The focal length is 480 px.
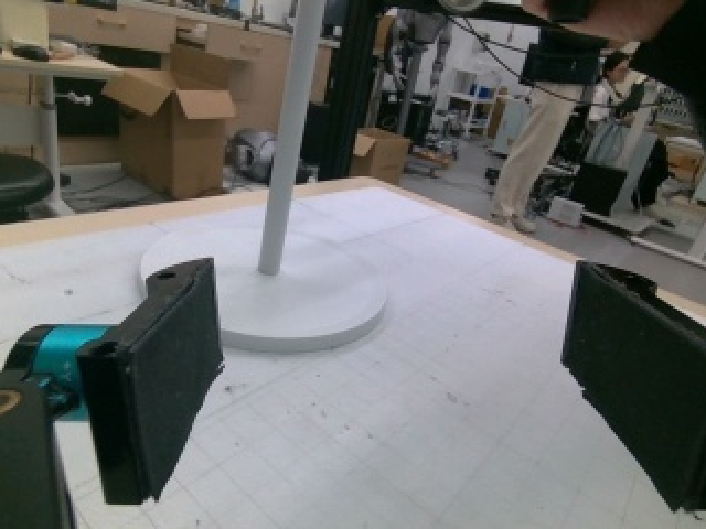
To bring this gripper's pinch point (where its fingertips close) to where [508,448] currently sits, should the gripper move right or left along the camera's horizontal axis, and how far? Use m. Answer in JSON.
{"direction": "right", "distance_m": 0.086}

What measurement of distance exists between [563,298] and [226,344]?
36.4cm

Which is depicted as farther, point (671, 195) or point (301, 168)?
point (671, 195)

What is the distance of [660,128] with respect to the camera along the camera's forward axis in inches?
134.37

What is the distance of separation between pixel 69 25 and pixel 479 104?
12.980 feet

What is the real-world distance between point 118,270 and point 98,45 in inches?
96.64

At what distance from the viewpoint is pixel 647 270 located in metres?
2.73

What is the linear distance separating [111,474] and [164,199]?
7.919 feet

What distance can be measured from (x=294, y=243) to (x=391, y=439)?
0.25m

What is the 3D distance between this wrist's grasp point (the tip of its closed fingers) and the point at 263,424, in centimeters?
18.7

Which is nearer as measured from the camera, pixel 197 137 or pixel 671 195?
pixel 197 137

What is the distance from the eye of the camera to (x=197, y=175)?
2.31m

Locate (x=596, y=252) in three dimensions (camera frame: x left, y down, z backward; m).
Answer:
(-1.423, -0.071, -2.810)

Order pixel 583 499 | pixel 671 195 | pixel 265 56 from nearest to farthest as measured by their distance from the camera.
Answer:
pixel 583 499, pixel 265 56, pixel 671 195

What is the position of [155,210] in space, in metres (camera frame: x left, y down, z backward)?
(0.214, -0.059, -0.514)

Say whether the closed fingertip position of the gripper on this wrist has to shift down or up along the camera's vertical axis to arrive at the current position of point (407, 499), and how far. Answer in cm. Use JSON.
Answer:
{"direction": "down", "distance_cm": 11.2}

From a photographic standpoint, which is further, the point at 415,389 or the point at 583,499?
the point at 415,389

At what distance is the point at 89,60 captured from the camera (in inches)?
59.58

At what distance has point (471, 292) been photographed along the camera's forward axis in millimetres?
484

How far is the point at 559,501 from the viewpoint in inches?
10.28

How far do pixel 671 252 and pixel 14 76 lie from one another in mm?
3593

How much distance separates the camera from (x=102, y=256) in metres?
0.41

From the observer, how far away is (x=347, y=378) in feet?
1.06

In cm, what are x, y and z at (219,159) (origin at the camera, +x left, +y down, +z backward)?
(66.5, -52.1, -237.0)

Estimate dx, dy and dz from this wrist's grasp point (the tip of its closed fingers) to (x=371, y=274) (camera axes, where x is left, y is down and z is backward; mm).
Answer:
(-9, 2, -335)

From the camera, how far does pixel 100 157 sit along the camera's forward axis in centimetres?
250.2

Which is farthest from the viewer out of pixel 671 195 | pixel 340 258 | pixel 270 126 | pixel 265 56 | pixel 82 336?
pixel 671 195
